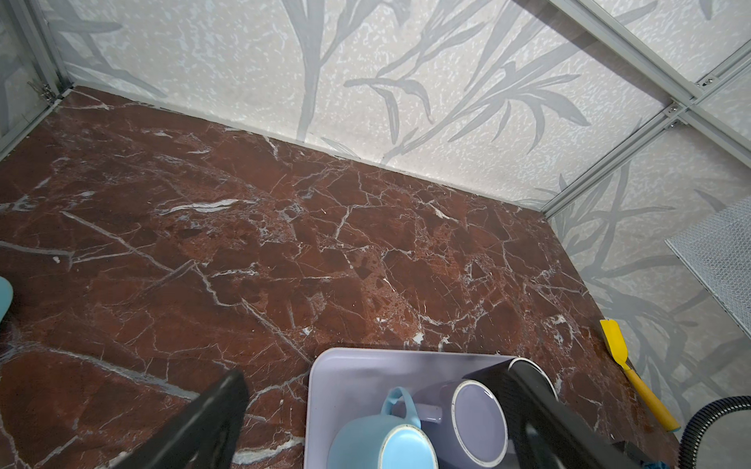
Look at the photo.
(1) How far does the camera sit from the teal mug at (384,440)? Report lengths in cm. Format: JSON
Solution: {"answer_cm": 22.1}
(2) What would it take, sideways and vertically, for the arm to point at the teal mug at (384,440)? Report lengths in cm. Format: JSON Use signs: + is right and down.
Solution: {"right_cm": 1.1, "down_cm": 15.7}
